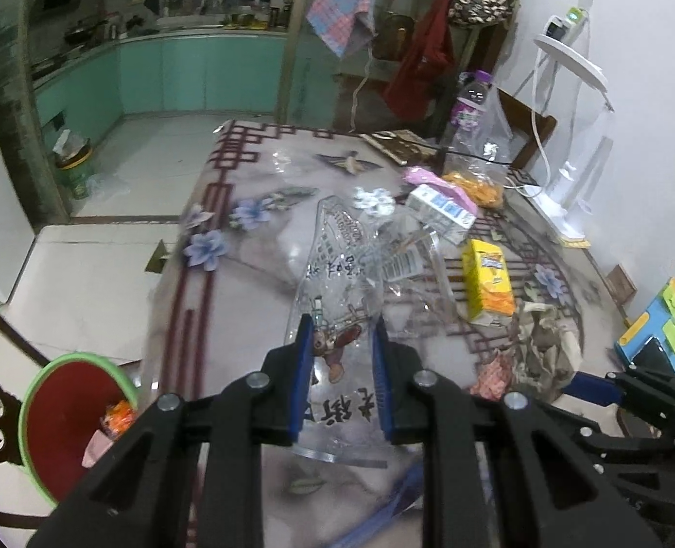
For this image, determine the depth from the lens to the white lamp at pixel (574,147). 0.596 m
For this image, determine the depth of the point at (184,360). 0.264 m
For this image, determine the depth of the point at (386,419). 0.071 m
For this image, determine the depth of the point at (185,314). 0.295 m
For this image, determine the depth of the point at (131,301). 1.023 m
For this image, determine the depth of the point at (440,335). 0.345 m
